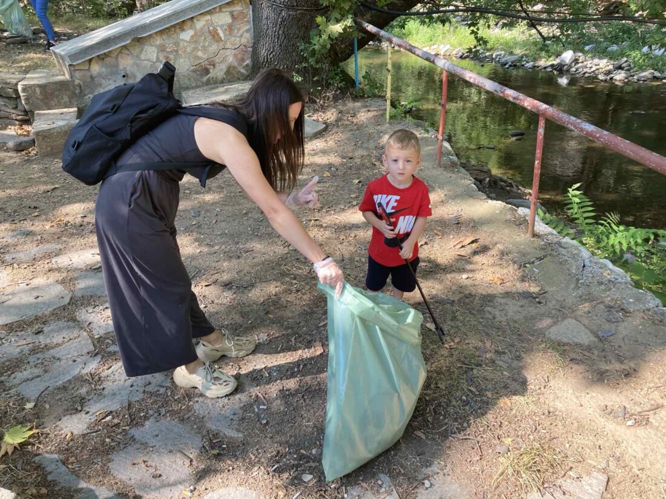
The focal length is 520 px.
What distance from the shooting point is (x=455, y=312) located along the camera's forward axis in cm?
287

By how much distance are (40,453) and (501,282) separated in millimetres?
2508

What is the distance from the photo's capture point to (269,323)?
284 centimetres

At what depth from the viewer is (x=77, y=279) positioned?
10.7 feet

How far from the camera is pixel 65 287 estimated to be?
3162mm

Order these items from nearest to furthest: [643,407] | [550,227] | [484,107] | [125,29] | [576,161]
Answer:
[643,407] < [550,227] < [125,29] < [576,161] < [484,107]

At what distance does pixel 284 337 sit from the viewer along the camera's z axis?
2.72 meters

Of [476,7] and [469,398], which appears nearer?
[469,398]

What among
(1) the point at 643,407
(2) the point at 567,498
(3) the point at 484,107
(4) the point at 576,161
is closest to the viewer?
(2) the point at 567,498

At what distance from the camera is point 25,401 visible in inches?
89.7

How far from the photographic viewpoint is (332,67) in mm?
6215

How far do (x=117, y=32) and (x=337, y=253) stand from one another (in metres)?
4.03

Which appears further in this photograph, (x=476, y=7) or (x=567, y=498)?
(x=476, y=7)

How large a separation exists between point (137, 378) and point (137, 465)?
53 centimetres

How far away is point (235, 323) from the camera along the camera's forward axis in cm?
285

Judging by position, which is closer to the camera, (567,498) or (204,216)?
(567,498)

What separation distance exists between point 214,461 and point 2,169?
14.1 ft

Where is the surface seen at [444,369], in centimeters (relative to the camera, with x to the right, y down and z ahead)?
(52, 56, 242)

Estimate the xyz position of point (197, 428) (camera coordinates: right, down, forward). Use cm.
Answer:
(-57, 75, 217)

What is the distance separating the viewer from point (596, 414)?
216 centimetres

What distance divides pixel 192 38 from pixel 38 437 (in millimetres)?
5166

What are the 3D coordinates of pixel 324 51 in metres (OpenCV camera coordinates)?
(-0.09, -2.24, 5.82)

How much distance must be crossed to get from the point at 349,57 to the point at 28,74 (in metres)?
3.80
